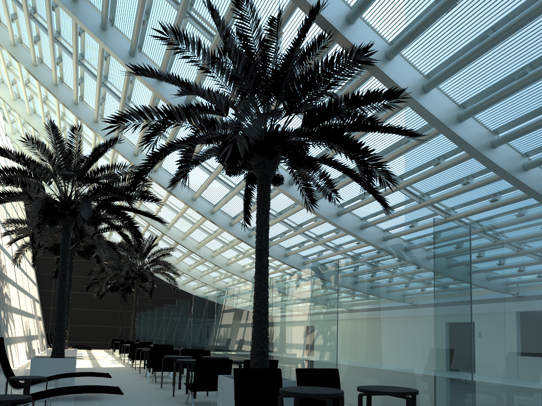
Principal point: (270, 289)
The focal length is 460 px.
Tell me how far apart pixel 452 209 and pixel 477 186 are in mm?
2155

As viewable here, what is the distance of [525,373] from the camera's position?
440 cm

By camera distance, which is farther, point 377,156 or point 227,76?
point 377,156

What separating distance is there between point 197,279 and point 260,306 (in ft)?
80.3

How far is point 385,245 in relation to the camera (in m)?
15.6

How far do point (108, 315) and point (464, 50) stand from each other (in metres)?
32.2

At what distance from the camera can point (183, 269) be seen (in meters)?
31.3

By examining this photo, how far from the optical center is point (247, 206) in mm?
9688

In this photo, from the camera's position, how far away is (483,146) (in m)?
9.30

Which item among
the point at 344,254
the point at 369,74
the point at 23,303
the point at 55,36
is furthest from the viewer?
the point at 23,303

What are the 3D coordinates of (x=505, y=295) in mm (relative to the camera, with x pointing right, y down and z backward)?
(2373, 66, -4665)

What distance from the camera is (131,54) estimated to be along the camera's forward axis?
12.8 metres

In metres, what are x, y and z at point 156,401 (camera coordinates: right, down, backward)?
(-2.22, 2.19, -8.97)

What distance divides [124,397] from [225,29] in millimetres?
6978

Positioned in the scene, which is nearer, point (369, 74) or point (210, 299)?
point (369, 74)

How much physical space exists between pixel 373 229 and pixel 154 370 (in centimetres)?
837

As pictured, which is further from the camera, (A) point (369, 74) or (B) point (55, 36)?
(B) point (55, 36)

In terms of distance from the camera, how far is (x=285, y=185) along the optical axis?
47.0 ft

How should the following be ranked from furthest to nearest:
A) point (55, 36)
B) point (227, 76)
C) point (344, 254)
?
point (344, 254)
point (55, 36)
point (227, 76)

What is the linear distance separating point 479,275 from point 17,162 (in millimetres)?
10164

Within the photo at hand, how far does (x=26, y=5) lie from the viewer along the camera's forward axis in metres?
14.3

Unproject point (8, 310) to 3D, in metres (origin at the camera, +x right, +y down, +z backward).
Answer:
(-9.63, 0.80, -16.94)

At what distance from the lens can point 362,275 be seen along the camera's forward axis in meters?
7.07
